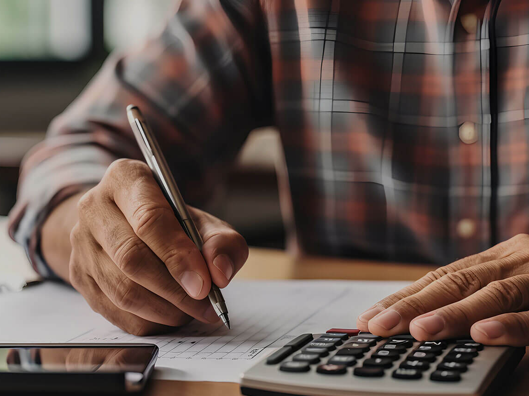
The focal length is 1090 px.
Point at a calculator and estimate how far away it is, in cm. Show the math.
Pixel: (381, 372)
Edges: (242, 374), (514, 368)
Apparent span = sqrt((514 - 242)^2 + (374 - 368)^2) = 272 px
True span ≈ 12.7 cm
Distance = focal length * true span / apparent span = 1090 * 12.7 / 272 = 50.9 cm
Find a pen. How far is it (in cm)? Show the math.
Pixel: (171, 194)
Edges: (132, 105), (229, 328)
Apparent span = sqrt((229 - 132)^2 + (328 - 105)^2) = 243 px
True span ≈ 15.1 cm
Distance = focal length * true span / apparent span = 1090 * 15.1 / 243 = 67.7 cm
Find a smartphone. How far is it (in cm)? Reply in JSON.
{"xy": [36, 370], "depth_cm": 51.4}
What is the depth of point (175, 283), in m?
0.639
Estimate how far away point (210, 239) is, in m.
0.639
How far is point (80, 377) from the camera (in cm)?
50.6
